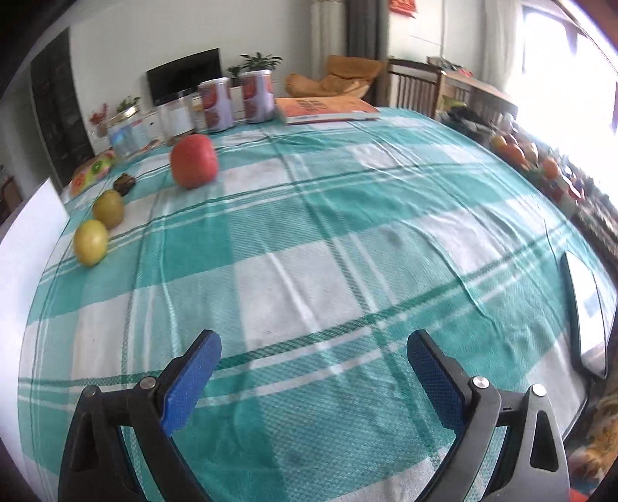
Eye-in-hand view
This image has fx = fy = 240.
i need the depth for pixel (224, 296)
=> ~6.3 inches
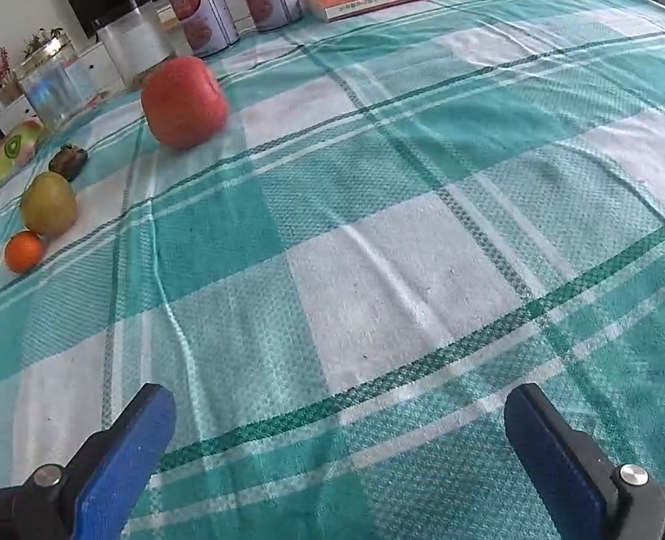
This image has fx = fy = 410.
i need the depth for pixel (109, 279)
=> ~8.4 inches
